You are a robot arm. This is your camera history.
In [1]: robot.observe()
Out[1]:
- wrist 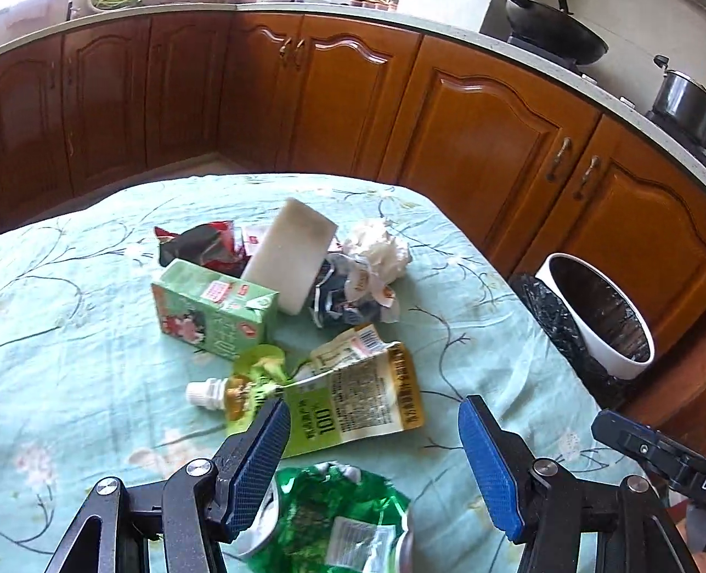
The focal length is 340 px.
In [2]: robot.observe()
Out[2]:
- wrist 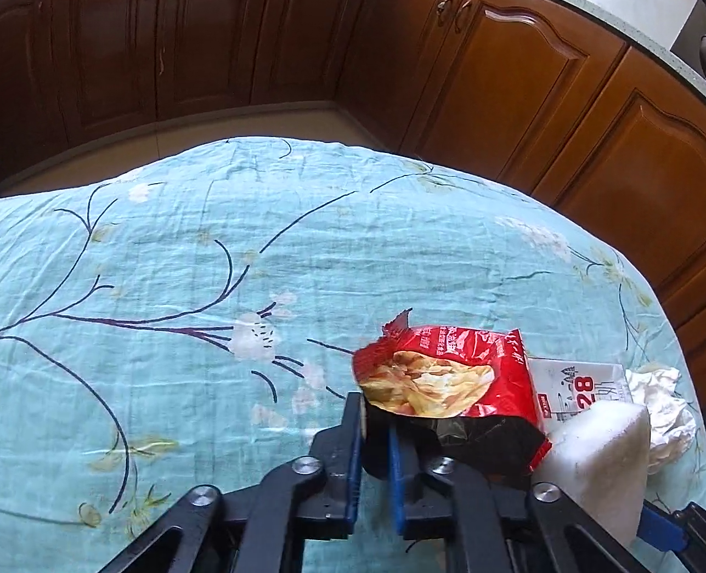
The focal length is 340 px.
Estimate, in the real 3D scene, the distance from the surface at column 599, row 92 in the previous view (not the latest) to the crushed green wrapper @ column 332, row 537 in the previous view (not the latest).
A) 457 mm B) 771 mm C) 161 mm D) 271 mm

B

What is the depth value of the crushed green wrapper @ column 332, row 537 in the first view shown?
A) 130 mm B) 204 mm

A

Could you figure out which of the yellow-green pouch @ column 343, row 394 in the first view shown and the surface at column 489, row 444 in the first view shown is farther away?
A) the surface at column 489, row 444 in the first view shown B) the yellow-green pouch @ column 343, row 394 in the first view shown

B

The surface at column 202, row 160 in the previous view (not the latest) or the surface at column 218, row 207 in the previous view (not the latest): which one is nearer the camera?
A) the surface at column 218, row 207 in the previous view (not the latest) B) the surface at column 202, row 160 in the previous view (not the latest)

A

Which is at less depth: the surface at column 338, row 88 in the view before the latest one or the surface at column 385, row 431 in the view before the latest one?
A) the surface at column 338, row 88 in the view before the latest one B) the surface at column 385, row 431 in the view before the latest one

B

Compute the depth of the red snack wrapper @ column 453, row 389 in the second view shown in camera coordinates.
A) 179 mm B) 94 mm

B

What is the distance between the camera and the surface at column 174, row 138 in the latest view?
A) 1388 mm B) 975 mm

B

